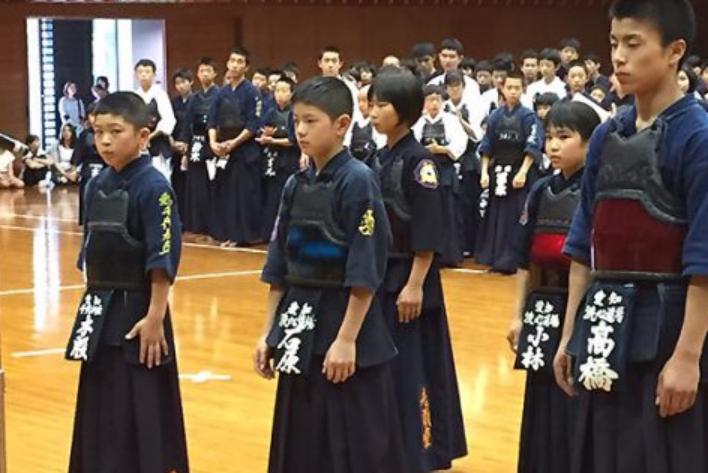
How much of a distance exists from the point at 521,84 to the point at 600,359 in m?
10.4

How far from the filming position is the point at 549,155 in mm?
7483

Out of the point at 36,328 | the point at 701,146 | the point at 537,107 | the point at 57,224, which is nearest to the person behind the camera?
the point at 701,146

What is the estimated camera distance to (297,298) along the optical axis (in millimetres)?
6800

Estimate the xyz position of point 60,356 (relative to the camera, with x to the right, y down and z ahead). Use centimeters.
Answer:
(-197, 81, 1208)

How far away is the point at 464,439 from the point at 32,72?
23.5 meters

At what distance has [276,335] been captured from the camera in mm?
6748

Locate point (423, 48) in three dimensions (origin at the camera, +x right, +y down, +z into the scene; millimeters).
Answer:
(702, -1880, 18139)

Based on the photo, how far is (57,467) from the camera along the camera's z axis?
8.84m

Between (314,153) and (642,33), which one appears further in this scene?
(314,153)

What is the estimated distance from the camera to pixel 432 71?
59.8ft

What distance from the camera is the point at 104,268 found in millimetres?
7679

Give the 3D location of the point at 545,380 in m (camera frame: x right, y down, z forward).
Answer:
(0.80, 0.60, 7.48)

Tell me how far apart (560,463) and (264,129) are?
11.1 m

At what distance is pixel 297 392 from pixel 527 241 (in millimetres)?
1393

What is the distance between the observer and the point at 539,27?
32.5 metres

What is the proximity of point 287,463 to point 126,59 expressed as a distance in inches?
990

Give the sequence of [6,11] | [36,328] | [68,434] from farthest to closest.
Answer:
1. [6,11]
2. [36,328]
3. [68,434]

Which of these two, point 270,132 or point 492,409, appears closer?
point 492,409

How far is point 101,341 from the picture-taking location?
7587 mm

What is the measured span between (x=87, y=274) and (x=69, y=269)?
363 inches

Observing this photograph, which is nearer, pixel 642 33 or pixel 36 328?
pixel 642 33

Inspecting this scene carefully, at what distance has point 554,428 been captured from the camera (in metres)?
7.40
